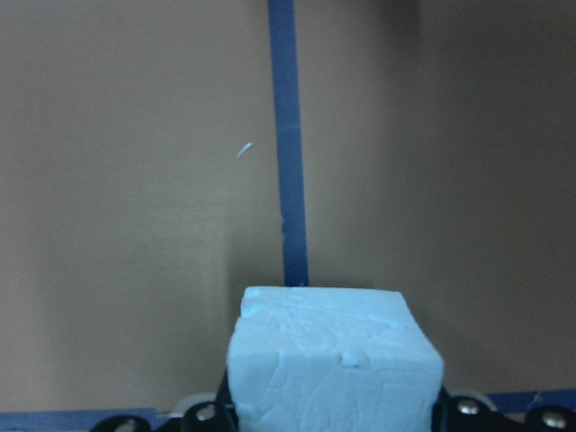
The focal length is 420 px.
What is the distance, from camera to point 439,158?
0.165 meters

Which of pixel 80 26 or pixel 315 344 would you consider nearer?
pixel 315 344

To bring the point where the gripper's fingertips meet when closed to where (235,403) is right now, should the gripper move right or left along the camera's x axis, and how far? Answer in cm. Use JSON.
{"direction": "left", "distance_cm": 2.7}

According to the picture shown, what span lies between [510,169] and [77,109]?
0.173 meters

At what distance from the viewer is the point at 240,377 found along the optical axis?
0.114 meters

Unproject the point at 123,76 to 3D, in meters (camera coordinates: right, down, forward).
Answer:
(-0.065, -0.055, 0.162)

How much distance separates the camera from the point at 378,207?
168 mm

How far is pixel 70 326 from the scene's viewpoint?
0.581 ft

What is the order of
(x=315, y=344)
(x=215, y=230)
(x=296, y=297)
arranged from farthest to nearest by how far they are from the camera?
1. (x=215, y=230)
2. (x=296, y=297)
3. (x=315, y=344)

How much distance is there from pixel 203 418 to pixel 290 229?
0.082m

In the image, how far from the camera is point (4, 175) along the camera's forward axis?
0.552 feet

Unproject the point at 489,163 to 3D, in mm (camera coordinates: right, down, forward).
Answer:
(79, -22, 165)

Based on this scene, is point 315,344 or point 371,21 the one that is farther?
point 371,21

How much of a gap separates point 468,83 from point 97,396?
0.201 meters

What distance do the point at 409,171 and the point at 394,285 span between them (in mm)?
47

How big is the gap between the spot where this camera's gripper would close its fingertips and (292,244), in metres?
0.049

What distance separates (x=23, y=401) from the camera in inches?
7.18

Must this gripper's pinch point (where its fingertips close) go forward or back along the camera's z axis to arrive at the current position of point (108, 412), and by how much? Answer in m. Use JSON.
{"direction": "forward", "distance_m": 0.022}

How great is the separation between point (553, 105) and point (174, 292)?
16.9cm

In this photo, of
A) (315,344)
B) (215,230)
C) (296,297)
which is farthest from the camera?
(215,230)

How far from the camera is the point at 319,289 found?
15.3 cm

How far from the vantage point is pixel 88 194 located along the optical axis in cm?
16.9

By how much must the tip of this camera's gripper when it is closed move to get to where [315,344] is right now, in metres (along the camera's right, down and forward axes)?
(-0.005, -0.022, -0.042)

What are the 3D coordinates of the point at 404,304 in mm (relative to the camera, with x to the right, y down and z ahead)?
(39, 30, 144)

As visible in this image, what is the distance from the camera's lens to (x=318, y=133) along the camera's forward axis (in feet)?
0.539

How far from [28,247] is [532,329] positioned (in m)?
0.213
